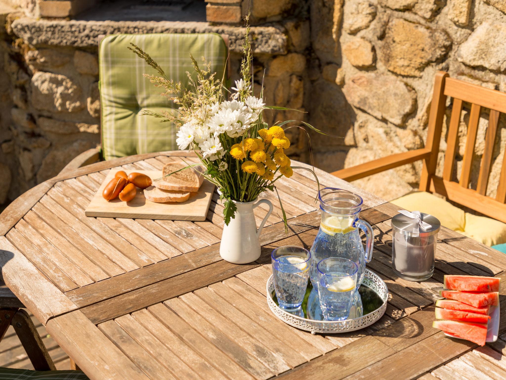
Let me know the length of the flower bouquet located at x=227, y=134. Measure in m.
~0.49 m

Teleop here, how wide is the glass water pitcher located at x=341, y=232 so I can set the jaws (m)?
~0.11 m

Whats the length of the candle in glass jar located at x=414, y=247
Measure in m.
~0.14 m

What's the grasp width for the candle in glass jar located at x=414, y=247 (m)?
~0.09 m

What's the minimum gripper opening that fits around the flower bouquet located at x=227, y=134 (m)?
~0.29 m

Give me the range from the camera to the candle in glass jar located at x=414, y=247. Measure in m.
~1.71 m

